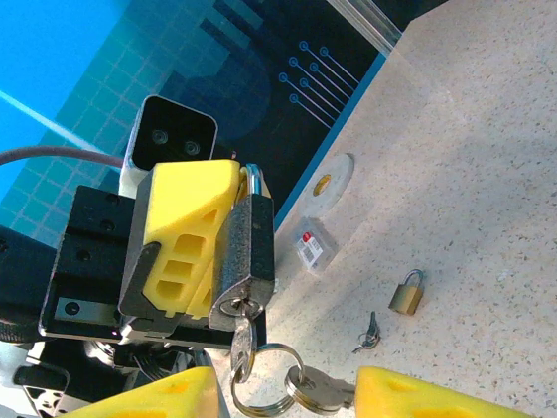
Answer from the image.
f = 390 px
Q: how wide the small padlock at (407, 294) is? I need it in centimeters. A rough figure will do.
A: Something like 2 cm.
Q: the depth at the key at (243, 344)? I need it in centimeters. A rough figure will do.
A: Close to 10 cm.
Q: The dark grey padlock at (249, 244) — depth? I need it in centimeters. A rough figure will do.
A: About 10 cm from the camera.
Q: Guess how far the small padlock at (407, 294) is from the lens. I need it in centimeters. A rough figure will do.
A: The small padlock at (407, 294) sits about 34 cm away.
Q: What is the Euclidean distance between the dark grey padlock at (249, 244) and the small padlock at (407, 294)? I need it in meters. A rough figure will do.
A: They're about 0.27 m apart.
